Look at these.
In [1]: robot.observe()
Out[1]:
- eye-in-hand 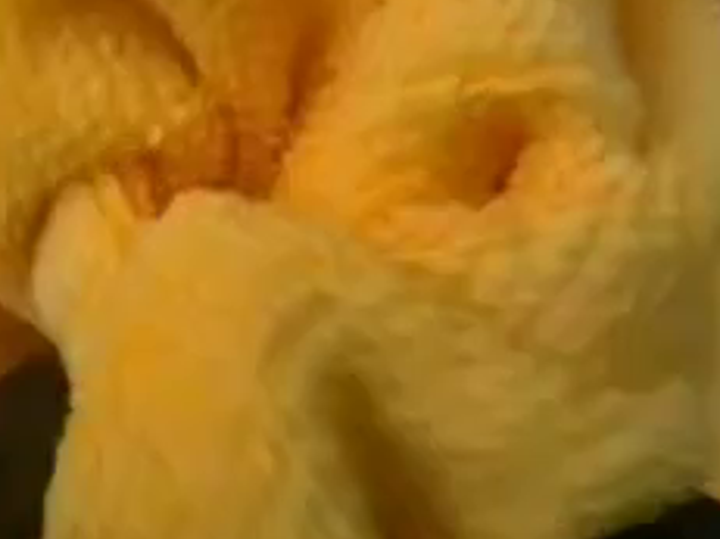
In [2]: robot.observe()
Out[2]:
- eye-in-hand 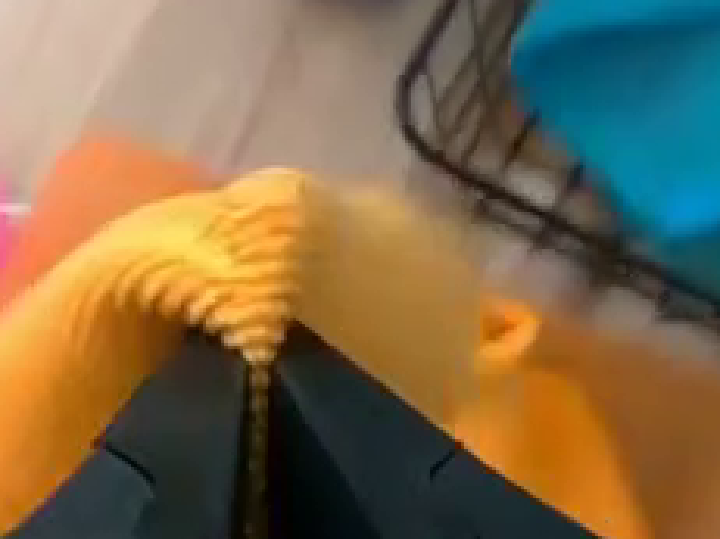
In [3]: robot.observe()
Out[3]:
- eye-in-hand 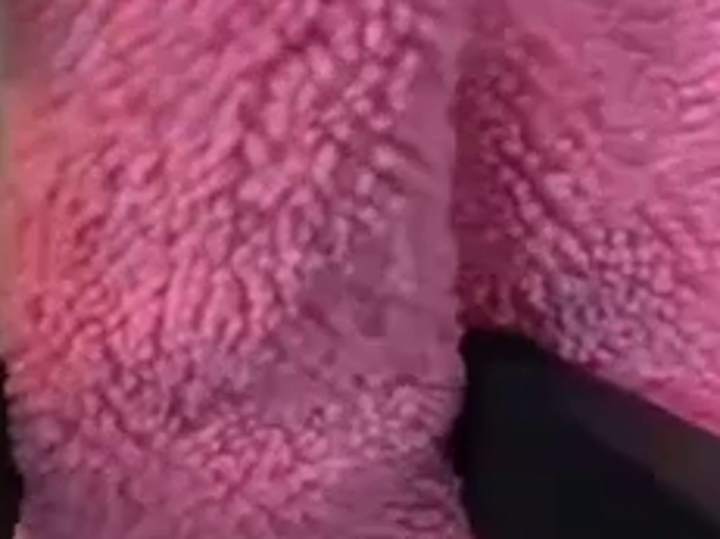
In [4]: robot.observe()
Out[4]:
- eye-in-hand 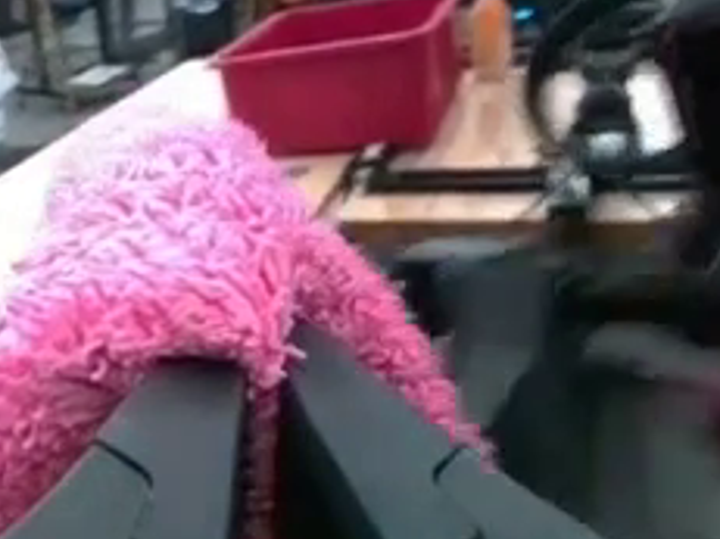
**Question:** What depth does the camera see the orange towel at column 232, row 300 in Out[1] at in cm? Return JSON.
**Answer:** {"value_cm": 6.5}

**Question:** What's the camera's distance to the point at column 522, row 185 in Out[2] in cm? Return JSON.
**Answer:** {"value_cm": 42.5}

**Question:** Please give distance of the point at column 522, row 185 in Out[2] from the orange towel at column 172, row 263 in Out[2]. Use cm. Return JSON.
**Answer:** {"value_cm": 33.5}

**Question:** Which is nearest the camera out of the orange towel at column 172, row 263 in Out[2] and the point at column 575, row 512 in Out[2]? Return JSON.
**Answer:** {"value": "orange towel at column 172, row 263 in Out[2]"}

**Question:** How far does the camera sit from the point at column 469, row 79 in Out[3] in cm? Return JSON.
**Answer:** {"value_cm": 10.3}

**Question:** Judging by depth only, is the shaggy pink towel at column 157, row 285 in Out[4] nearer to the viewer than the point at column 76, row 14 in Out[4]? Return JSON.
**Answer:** {"value": true}

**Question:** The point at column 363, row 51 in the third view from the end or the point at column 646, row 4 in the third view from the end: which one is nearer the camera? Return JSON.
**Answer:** {"value": "point at column 646, row 4 in the third view from the end"}

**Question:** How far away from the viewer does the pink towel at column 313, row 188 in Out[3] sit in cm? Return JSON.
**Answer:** {"value_cm": 8.6}

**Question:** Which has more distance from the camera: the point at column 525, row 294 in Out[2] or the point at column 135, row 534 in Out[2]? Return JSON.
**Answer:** {"value": "point at column 525, row 294 in Out[2]"}

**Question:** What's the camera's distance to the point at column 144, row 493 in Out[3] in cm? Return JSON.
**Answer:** {"value_cm": 9.2}

